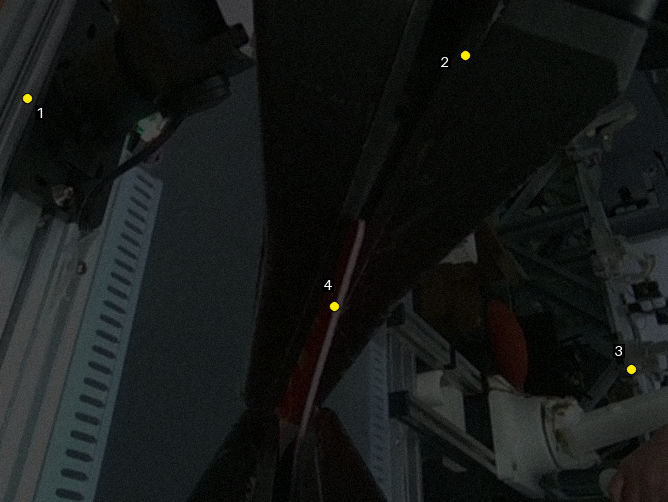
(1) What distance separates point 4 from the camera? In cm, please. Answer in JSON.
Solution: {"value_cm": 9}
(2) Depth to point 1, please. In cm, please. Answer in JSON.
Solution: {"value_cm": 39}
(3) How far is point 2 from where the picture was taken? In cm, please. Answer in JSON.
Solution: {"value_cm": 7}
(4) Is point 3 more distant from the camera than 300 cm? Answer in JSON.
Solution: {"value": false}
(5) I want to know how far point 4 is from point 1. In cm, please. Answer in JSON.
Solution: {"value_cm": 38}
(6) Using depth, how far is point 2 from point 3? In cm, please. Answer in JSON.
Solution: {"value_cm": 268}
